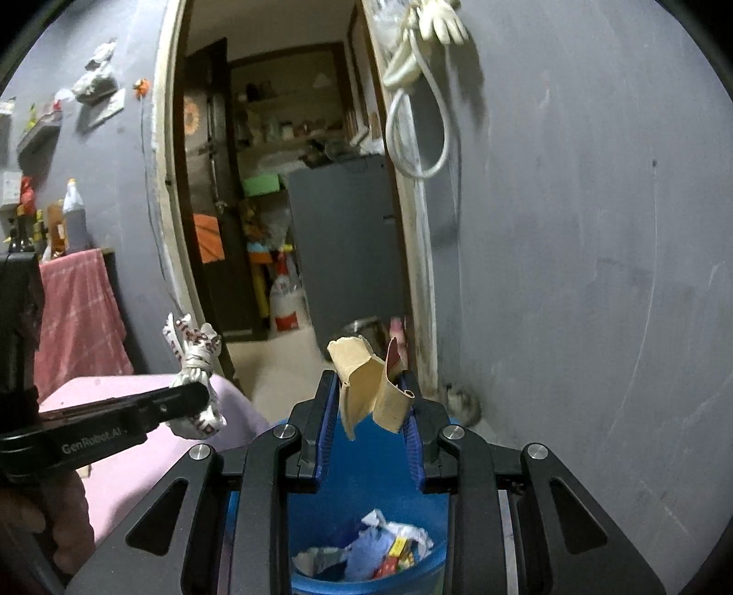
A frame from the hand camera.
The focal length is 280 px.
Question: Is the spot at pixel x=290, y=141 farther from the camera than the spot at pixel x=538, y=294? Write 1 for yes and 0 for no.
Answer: 1

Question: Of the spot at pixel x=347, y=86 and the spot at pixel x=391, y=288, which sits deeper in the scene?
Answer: spot at pixel x=347, y=86

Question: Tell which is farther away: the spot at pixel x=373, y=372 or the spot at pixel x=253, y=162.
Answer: spot at pixel x=253, y=162

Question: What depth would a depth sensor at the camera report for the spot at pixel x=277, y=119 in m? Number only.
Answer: 1.65

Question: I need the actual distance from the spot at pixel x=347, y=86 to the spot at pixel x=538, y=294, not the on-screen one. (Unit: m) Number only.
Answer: 1.92

